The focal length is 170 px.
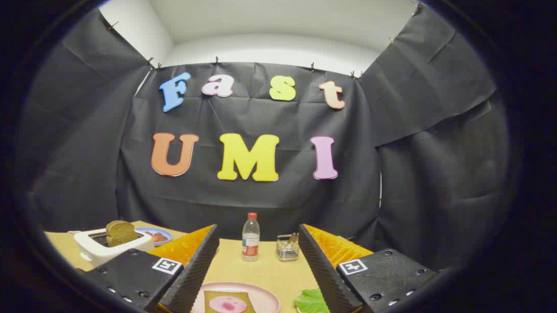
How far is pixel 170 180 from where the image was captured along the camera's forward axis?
823 millimetres

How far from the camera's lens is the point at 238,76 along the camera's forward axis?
3.527ft

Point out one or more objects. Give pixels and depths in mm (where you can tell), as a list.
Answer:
- table (266, 273): 404 mm
- pink plate (266, 298)
- bread slice (120, 232)
- toaster (99, 246)
- leafy greens (311, 300)

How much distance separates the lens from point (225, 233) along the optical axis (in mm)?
809

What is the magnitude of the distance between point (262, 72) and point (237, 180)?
0.922 metres

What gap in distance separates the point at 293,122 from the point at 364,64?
1464 mm

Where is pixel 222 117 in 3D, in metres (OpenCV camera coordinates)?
(-0.361, -0.290, 0.994)

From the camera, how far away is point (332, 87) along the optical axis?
1.134 meters

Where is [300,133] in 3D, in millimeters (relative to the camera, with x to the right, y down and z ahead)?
(143, -171, 1050)

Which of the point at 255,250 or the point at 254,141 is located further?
the point at 254,141

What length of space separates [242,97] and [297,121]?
0.418 m

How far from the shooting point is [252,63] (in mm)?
1104

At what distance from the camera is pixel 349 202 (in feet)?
3.080

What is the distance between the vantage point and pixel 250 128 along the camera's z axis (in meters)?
1.004

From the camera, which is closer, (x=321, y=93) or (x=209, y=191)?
(x=209, y=191)

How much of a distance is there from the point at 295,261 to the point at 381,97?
1226 millimetres

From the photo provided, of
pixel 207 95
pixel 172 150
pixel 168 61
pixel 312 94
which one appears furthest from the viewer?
pixel 168 61

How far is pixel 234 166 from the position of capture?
3.087ft
